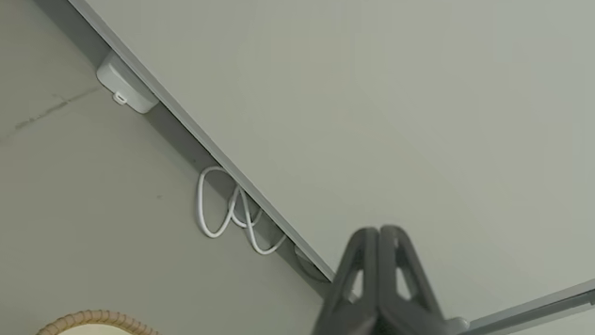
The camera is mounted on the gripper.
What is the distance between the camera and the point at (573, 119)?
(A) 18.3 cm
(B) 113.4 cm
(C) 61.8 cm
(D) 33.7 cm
C
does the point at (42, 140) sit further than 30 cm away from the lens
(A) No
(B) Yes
B
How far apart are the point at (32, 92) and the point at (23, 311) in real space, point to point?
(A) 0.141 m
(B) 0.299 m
B
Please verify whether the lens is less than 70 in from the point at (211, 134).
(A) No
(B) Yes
B
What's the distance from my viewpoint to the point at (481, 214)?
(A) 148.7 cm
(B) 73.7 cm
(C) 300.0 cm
B
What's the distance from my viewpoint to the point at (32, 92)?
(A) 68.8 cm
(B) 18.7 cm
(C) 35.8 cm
A
